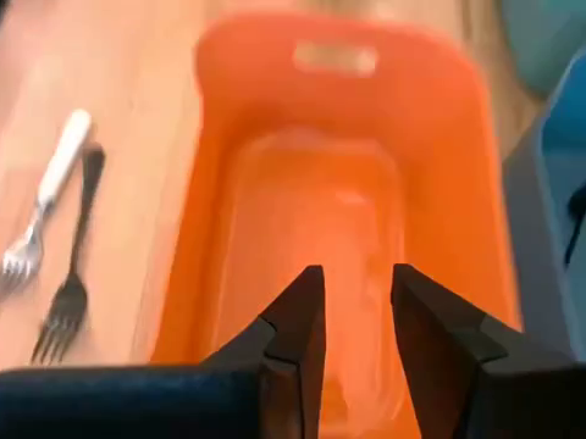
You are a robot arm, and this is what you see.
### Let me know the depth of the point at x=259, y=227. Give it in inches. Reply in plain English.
12 in from the camera.

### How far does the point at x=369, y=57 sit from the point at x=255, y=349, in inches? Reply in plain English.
About 10 in.

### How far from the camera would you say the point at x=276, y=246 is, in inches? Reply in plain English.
12 in or so.

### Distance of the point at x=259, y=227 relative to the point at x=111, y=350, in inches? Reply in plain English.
About 5 in.

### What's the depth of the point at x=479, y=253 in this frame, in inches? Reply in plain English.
Roughly 9 in.

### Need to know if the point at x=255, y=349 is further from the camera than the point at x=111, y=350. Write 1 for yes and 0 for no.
0

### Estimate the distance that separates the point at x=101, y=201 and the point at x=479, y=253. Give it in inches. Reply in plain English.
Just about 11 in.

